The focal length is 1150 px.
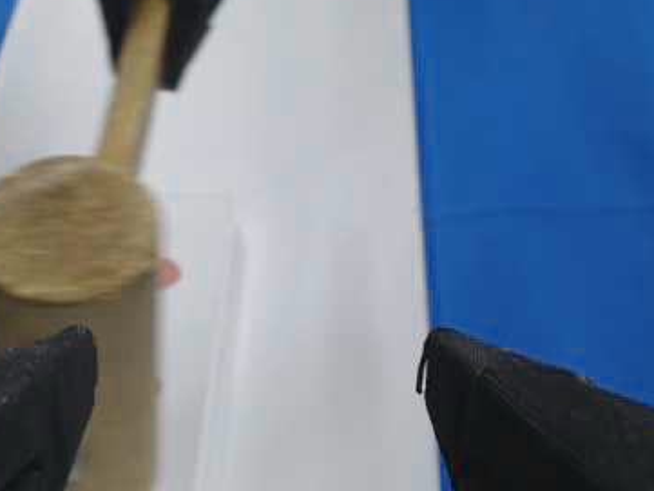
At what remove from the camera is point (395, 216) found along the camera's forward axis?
53.8cm

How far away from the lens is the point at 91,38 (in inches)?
26.08

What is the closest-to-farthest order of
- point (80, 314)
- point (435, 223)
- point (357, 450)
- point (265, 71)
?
point (80, 314) < point (357, 450) < point (435, 223) < point (265, 71)

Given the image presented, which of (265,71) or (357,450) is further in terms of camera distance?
(265,71)

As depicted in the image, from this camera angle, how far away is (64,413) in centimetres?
14.7

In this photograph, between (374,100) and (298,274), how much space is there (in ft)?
0.428

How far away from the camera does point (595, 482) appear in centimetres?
10.1

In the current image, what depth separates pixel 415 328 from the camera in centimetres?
48.7

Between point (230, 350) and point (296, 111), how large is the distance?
0.166 metres

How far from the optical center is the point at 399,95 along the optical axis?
1.990ft

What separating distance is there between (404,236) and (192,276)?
100mm

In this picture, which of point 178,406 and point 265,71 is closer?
point 178,406

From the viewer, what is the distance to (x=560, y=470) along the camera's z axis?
0.354 feet

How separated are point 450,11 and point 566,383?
0.548 meters

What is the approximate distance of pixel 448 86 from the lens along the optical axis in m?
0.611

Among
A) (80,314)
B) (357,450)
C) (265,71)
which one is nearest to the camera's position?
(80,314)

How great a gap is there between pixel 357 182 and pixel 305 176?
2.6 centimetres

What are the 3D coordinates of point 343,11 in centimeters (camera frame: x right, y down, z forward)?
(0.9, -13.2, 66.5)

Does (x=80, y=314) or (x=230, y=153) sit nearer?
(x=80, y=314)

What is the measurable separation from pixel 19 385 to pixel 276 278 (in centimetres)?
38.5

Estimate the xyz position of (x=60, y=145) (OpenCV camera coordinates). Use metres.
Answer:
(-0.137, -0.052, 0.591)

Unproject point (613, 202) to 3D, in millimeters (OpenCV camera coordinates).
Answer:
(130, -20, 539)

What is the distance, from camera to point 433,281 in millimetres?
508
